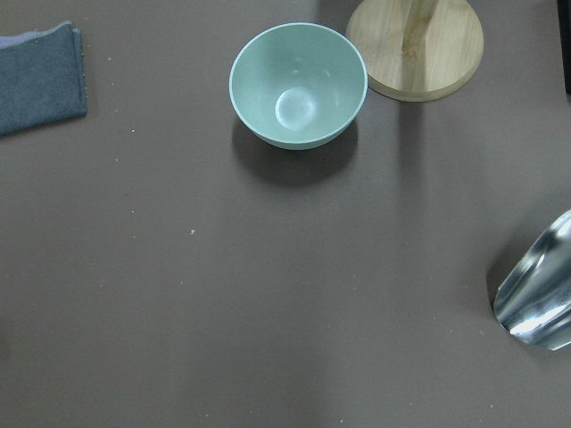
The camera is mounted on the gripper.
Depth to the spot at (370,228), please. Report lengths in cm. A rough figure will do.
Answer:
41 centimeters
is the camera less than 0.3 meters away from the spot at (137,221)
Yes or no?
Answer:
no
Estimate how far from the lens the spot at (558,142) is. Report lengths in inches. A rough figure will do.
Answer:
17 inches
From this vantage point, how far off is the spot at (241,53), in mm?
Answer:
409 millimeters
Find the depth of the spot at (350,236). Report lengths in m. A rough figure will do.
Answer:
0.41 meters
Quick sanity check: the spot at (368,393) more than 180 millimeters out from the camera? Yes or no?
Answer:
yes
